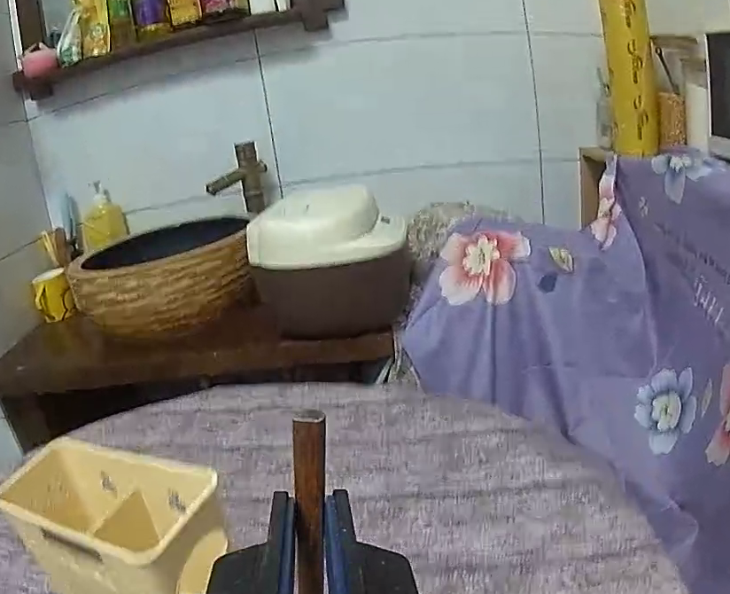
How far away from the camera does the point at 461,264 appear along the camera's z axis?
80.4cm

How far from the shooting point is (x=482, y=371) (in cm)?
76.1

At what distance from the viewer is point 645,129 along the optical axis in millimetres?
939

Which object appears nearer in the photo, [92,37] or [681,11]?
[681,11]

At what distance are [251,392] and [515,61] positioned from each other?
3.033 feet

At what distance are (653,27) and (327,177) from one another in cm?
84.7

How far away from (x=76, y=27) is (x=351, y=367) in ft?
3.070

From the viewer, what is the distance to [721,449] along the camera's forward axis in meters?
0.584

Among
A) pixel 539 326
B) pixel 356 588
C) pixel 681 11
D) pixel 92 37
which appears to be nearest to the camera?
pixel 356 588

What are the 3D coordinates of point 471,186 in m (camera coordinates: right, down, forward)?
(0.244, -0.253, 1.211)

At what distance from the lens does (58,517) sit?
30.8 cm

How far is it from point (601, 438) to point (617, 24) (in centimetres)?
76.6

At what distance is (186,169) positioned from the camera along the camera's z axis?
117.8cm

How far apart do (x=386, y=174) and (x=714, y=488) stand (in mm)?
901

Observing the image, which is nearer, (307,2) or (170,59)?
(307,2)

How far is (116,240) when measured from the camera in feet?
3.513

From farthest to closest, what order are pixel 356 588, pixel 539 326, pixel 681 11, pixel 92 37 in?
1. pixel 92 37
2. pixel 681 11
3. pixel 539 326
4. pixel 356 588

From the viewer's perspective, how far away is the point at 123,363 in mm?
823

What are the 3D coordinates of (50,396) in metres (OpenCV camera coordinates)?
(-0.600, 0.178, 0.905)

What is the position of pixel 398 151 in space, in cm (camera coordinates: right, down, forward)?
(7.7, -32.4, 118.1)

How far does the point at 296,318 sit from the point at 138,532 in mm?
517

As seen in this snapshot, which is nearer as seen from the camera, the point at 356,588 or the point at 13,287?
the point at 356,588

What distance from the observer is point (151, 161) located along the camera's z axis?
1167 mm
